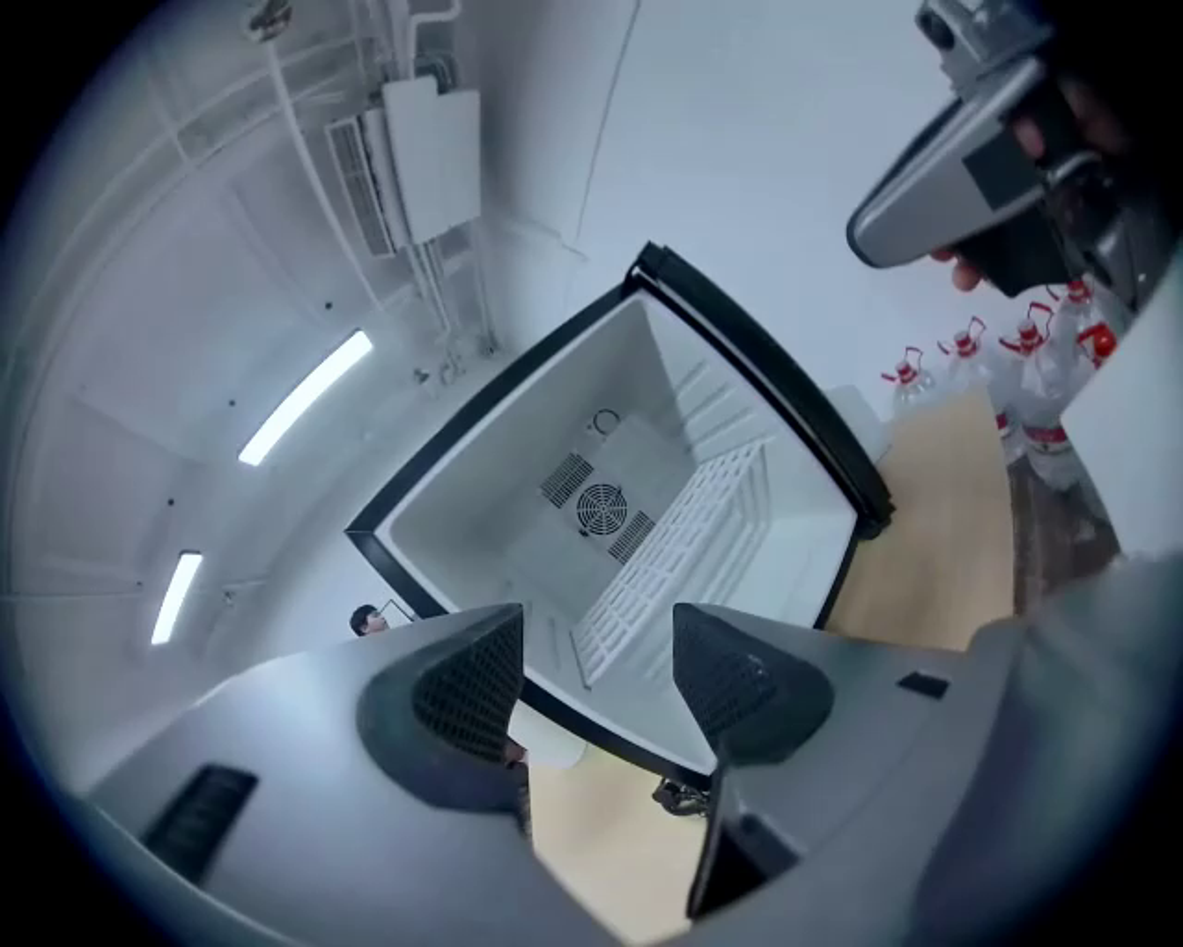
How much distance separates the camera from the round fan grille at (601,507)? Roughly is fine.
Around 45 centimetres

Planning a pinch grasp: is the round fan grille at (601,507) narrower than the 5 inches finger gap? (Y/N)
Y

